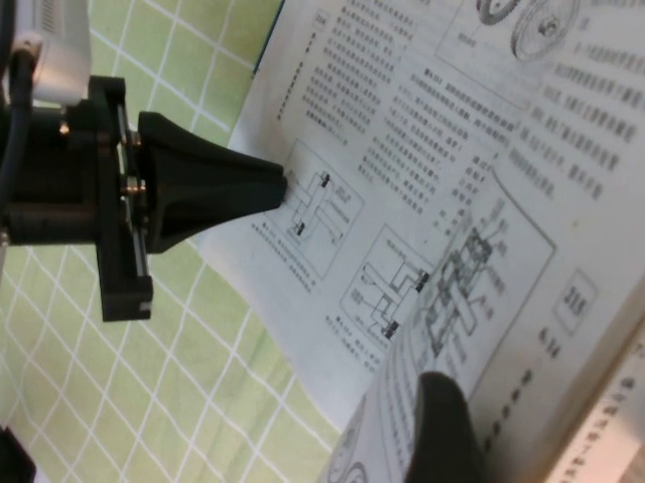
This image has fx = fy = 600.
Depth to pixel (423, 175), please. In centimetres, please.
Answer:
25.7 cm.
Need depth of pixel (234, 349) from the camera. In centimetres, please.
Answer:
36.3 cm.
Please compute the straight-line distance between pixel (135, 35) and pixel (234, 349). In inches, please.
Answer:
7.9 in.
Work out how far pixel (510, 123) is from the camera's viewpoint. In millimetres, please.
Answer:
230 mm.
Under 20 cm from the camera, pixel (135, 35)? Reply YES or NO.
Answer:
NO.
